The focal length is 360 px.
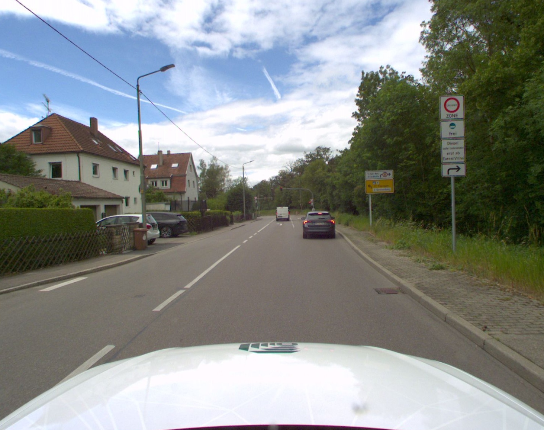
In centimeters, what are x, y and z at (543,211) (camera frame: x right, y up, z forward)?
(1055, 15, 1430)

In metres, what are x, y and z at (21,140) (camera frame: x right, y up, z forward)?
(-21.69, 6.34, 30.46)

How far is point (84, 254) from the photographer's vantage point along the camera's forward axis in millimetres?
12033

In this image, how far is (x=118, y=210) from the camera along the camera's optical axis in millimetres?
25601

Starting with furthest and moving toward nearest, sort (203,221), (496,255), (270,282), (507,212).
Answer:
(203,221) → (507,212) → (270,282) → (496,255)

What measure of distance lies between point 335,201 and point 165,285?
56826mm

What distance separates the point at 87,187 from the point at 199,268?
1962 centimetres

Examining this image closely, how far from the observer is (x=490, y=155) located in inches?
770

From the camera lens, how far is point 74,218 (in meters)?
12.7

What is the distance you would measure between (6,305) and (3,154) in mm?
22157

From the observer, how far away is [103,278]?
9.32m

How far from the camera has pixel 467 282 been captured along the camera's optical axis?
705cm

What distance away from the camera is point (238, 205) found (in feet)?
196

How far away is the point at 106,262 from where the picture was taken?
38.2 feet

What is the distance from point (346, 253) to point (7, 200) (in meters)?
15.9

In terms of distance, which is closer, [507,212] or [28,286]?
[28,286]

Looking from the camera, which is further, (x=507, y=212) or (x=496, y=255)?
(x=507, y=212)

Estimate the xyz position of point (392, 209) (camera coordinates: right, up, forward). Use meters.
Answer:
(9.88, 0.51, 30.10)

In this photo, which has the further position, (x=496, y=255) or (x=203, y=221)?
(x=203, y=221)

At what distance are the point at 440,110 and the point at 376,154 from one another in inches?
722

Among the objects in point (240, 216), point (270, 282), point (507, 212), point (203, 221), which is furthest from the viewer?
point (240, 216)

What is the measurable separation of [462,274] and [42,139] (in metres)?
33.2

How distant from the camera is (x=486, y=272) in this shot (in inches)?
275
